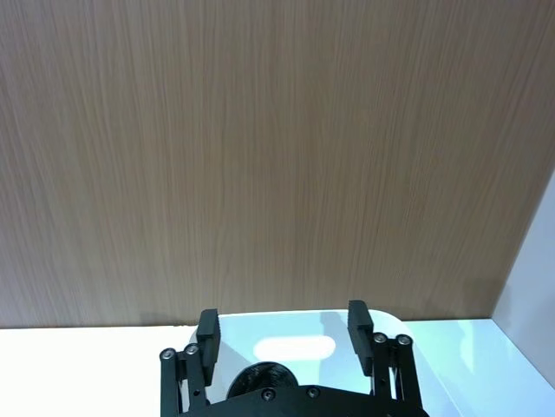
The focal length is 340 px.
Query: depth from camera for the spot at pixel x=423, y=243
Tell me briefly.
Result: Somewhere near 41.3 centimetres.
Query: i need the depth for the spot at pixel x=177, y=27
Tell me briefly.
Result: Maybe 29.7 centimetres.
Query: What's the z-distance of the spot at pixel x=198, y=294 from the camera? Tell me briefly.
Result: About 42.8 centimetres from the camera.
Query: Of the spot at pixel x=159, y=248 and the spot at pixel x=129, y=47, which is a longer way from the camera? Answer in a sentence.
Result: The spot at pixel x=159, y=248 is further away.
